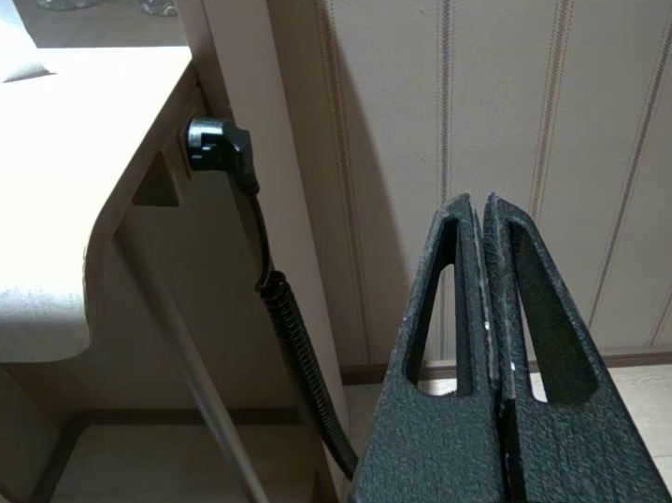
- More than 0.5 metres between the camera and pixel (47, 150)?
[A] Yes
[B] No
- [B]
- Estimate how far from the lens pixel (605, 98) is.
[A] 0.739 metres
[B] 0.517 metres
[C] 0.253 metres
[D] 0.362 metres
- [B]
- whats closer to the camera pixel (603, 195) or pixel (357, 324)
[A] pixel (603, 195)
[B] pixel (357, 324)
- [A]
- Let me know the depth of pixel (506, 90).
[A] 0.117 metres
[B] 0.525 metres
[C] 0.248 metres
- [B]
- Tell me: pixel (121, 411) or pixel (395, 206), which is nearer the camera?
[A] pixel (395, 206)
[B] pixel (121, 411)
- [A]
